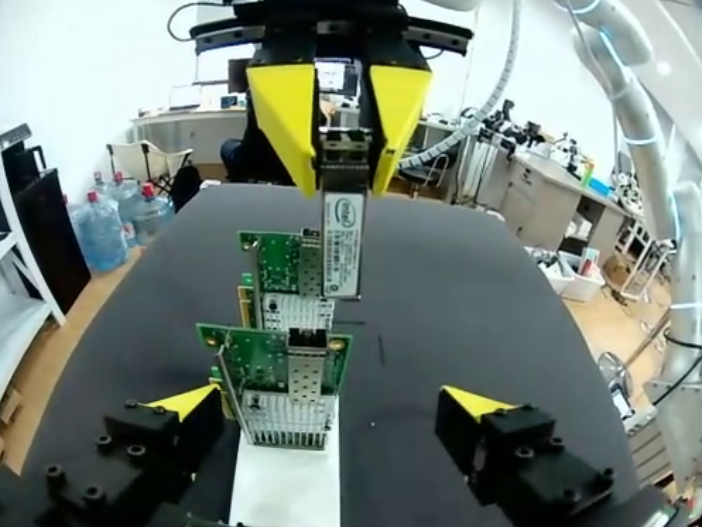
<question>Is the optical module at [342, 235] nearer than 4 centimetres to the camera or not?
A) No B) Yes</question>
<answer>A)</answer>
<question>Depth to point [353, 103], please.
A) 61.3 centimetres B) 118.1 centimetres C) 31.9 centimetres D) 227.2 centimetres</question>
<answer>D)</answer>
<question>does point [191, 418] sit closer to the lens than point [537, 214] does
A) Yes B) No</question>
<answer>A)</answer>
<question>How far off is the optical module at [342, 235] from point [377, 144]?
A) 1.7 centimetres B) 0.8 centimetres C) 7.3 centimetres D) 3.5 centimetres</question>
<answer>D)</answer>
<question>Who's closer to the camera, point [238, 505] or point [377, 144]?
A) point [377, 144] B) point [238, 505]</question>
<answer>A)</answer>
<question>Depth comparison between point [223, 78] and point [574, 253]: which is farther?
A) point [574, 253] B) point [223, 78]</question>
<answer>B)</answer>
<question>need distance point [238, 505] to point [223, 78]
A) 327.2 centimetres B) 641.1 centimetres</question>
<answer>A)</answer>
